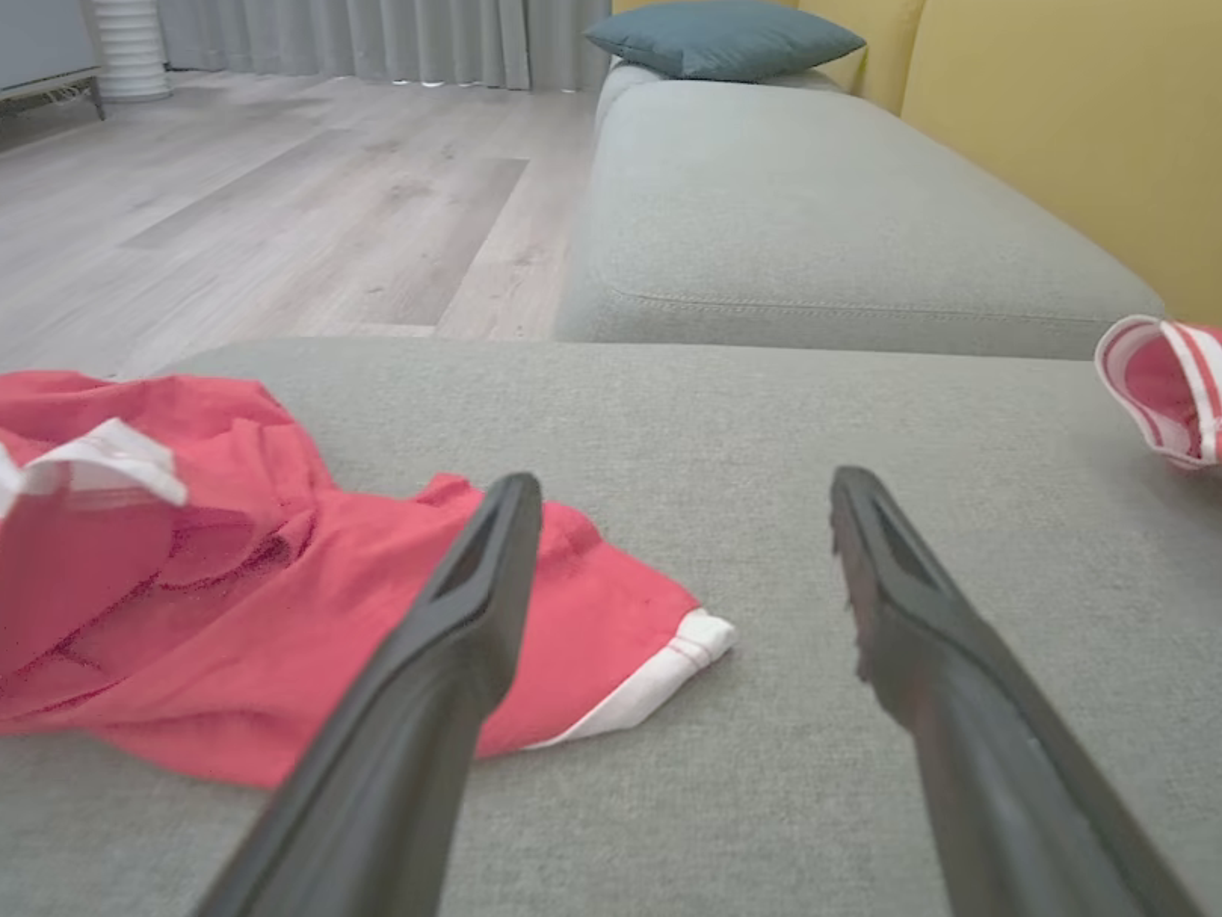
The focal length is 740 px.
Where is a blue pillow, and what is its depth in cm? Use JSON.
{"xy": [731, 37], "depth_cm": 155.8}
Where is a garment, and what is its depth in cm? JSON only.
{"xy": [86, 553], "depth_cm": 19.9}
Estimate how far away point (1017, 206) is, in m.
0.854
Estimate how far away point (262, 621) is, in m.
0.209
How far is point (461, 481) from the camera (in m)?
0.284
